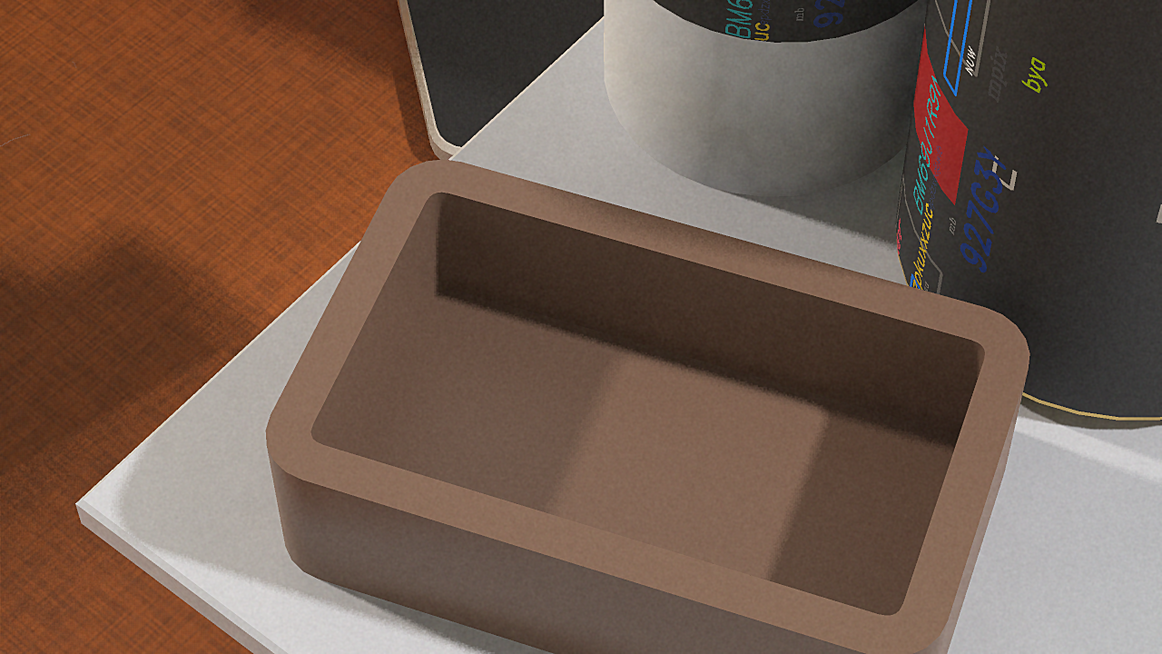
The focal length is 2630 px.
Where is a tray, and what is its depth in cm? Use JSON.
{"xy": [639, 431], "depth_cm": 42.8}
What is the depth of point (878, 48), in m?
0.436
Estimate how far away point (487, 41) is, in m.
0.713
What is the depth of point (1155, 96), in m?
0.365
